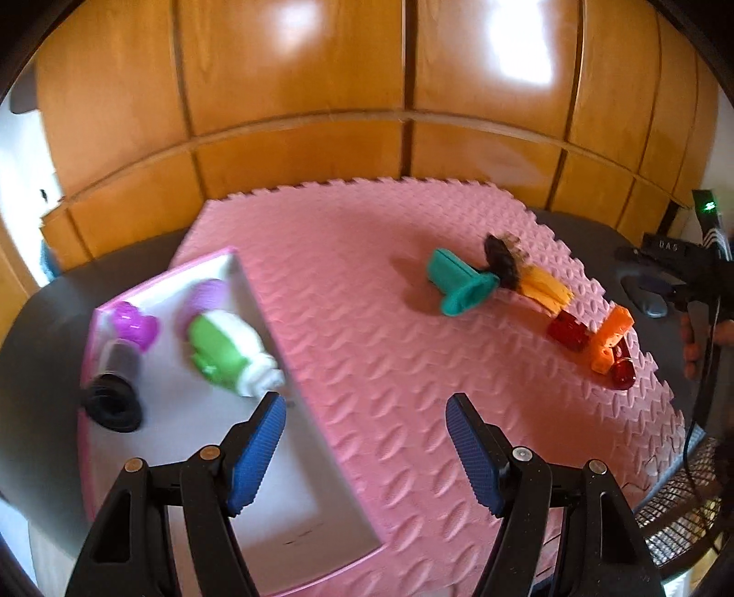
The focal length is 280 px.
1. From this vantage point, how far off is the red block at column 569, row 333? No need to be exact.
~23 cm
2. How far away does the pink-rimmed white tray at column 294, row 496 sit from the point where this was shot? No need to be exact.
~15 cm
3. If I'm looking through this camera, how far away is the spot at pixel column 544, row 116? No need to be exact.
~39 cm
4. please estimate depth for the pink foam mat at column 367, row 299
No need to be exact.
~27 cm
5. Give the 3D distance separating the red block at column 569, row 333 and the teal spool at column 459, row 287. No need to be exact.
~13 cm
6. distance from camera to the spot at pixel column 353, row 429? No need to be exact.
~19 cm
